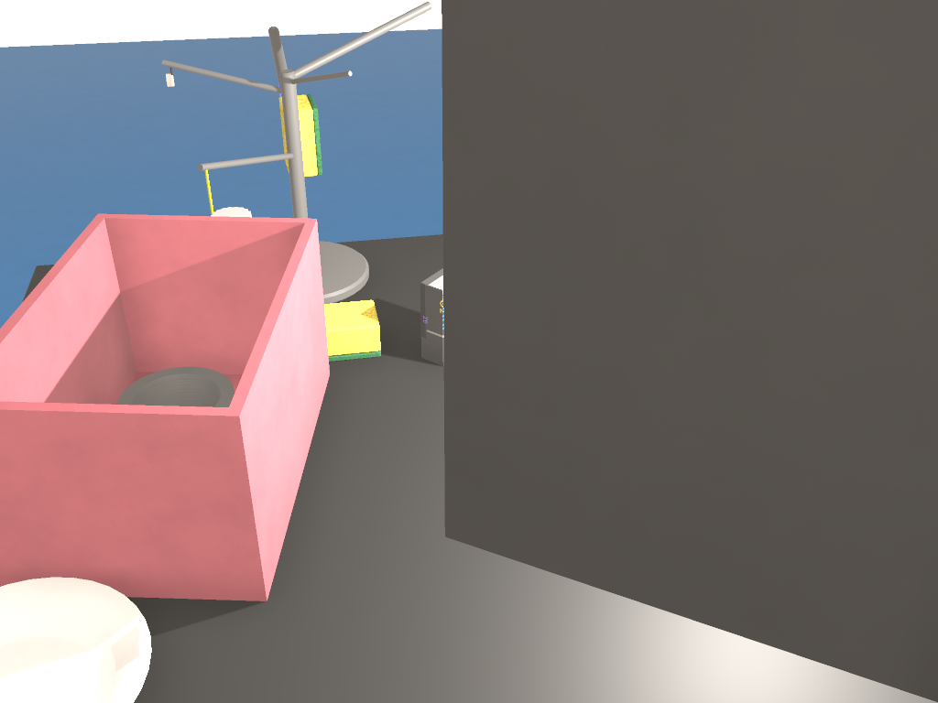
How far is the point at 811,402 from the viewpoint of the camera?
42.0 cm

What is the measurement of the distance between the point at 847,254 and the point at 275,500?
19.04 inches

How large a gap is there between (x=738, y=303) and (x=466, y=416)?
0.162m

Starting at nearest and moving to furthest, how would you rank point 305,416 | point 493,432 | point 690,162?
point 690,162
point 493,432
point 305,416

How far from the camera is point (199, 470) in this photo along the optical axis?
2.124 feet

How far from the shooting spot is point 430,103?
410.8cm

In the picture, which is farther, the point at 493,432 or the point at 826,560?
the point at 493,432

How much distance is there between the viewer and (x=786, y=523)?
457 mm

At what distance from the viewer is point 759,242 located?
1.293 ft

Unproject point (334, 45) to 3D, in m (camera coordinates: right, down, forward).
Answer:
(-0.675, -1.542, 4.860)

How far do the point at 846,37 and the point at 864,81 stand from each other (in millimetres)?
17

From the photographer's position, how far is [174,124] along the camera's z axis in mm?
3862

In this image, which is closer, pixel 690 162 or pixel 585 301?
pixel 690 162

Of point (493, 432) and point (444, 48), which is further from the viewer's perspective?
point (493, 432)

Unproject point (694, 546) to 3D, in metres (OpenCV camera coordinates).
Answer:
(0.114, 0.098, 0.488)

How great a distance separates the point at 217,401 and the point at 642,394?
52.3cm

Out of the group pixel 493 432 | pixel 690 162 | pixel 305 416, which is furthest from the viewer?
pixel 305 416

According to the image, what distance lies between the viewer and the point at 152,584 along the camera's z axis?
0.707m

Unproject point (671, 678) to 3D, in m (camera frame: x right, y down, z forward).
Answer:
(0.138, 0.223, 0.658)

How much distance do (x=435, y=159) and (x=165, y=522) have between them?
3017 millimetres

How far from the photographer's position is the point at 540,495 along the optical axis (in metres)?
0.516

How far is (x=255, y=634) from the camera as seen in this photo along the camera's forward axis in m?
0.687

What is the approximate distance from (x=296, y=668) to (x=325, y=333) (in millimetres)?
361
